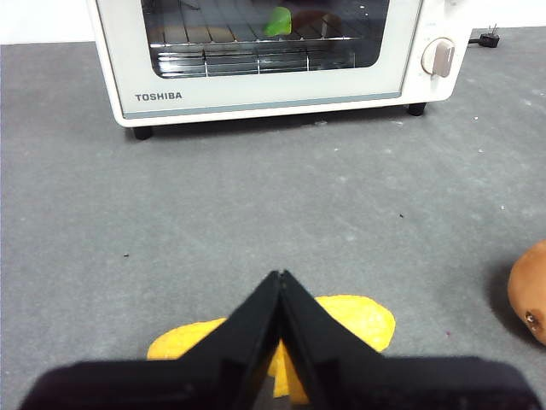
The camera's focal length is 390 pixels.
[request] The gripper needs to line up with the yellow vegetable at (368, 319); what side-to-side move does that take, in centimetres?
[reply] From here, 4.6 cm right.
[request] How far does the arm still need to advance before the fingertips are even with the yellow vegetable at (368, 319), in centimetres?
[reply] About 6.5 cm.
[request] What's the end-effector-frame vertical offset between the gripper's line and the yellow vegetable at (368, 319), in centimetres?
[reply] Offset is 5.6 cm down.
